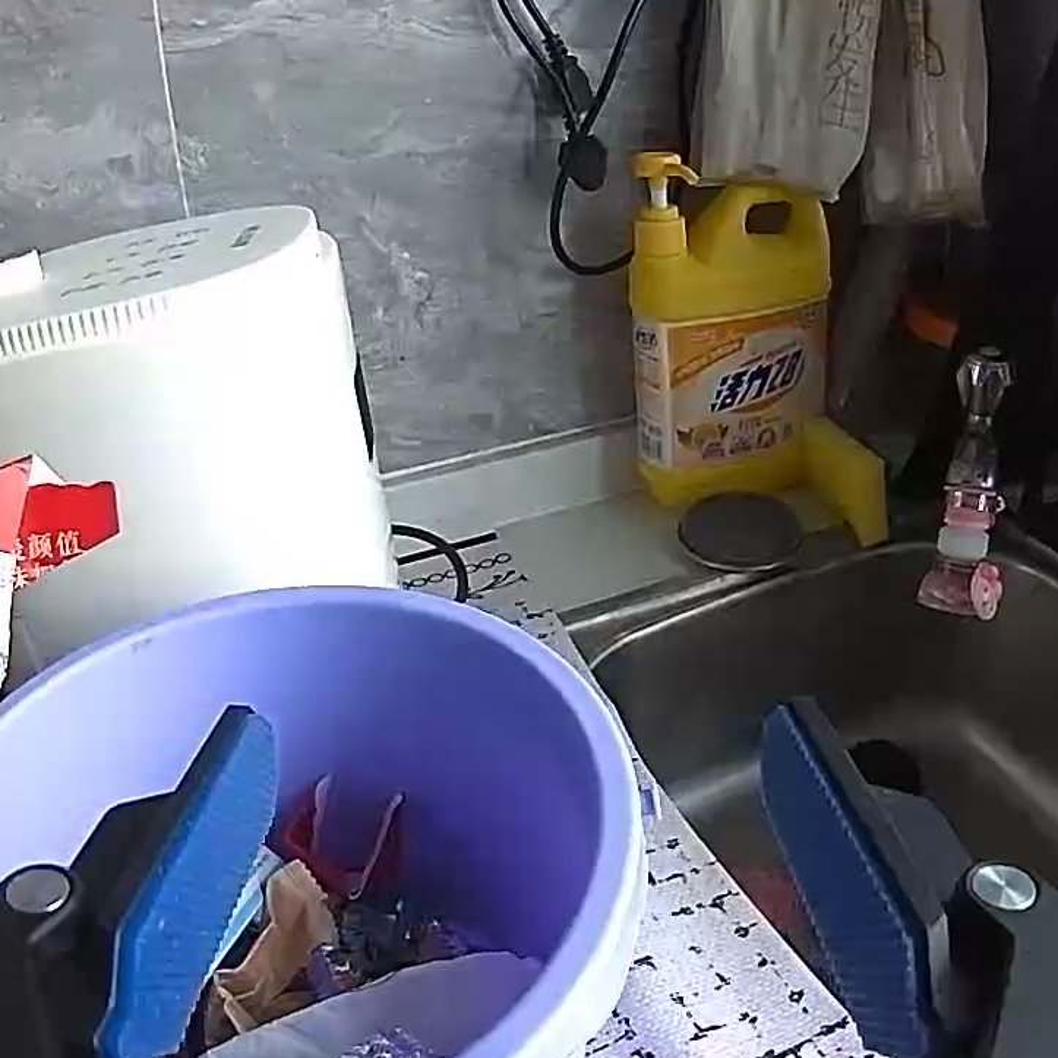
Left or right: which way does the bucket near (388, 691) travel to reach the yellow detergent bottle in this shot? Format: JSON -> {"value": "right"}
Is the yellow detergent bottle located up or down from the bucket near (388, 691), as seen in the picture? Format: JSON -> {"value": "up"}
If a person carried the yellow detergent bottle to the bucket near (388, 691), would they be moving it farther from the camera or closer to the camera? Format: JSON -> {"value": "closer"}
